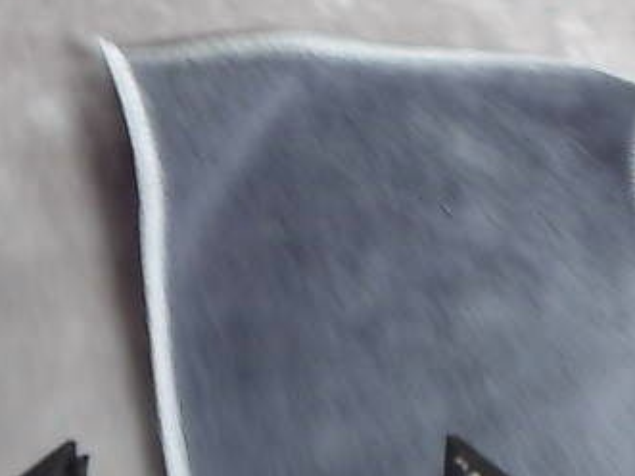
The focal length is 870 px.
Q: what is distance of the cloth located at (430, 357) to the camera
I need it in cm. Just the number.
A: 28.0
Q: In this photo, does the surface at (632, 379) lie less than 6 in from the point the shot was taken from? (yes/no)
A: no
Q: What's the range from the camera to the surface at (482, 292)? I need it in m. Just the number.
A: 0.306
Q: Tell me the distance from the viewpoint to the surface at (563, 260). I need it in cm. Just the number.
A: 34.0
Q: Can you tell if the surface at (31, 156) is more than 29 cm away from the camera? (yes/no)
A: no
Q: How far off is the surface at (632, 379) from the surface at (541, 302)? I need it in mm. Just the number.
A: 55
